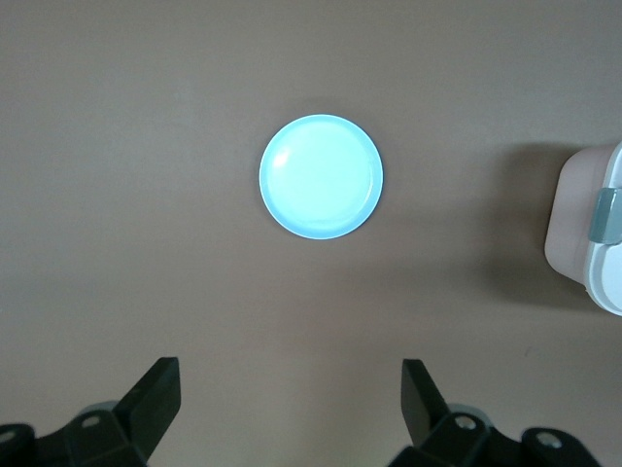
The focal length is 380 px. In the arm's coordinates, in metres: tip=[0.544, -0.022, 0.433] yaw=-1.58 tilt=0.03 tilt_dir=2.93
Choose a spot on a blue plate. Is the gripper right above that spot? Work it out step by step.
Blue plate: at (321, 170)
Where the gripper would land: (309, 243)
Gap right in the image ≈ 0.020 m
Gap up in the image ≈ 0.113 m
Image right, in the arm's axes = (cos(yaw), sin(yaw)) = (cos(-1.58), sin(-1.58)) = (-0.009, -1.000)
Image up, in the arm's axes = (-sin(yaw), cos(yaw)) = (1.000, -0.009)
Move = gap right * image right + gap up * image up = 0.020 * (-0.009, -1.000) + 0.113 * (1.000, -0.009) = (0.113, -0.021) m
New position = tip + move = (0.544, -0.022) + (0.113, -0.021) = (0.657, -0.043) m
Distance to move = sqrt(0.113^2 + (-0.021)^2) = 0.115 m
Lined up (within 0.02 m)? 0.115 >= 0.02, so no
